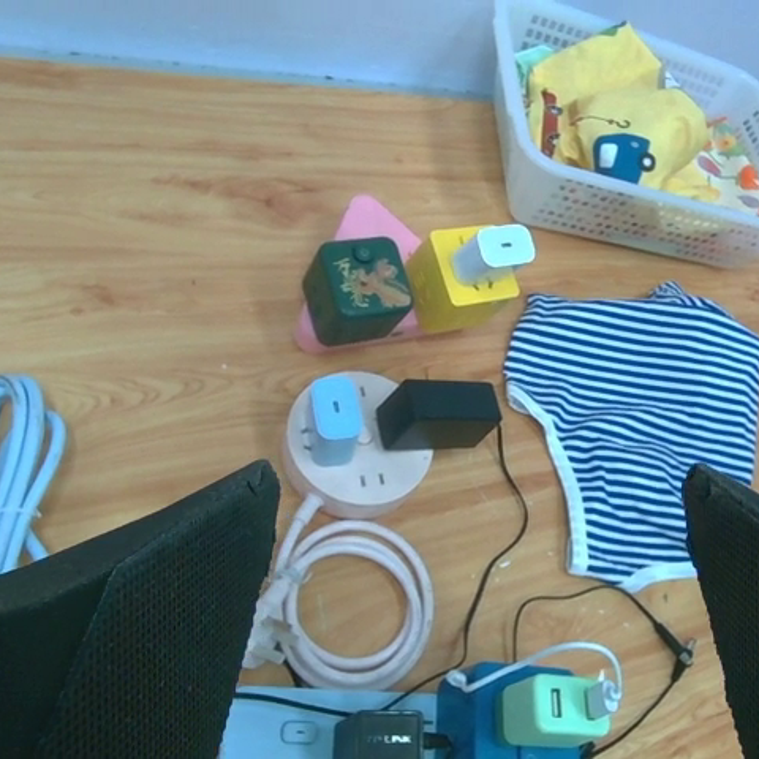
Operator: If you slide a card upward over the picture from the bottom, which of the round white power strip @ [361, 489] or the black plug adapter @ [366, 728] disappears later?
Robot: the round white power strip
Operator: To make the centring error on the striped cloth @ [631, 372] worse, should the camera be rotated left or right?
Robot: left
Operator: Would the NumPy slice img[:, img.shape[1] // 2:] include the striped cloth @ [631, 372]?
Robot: yes
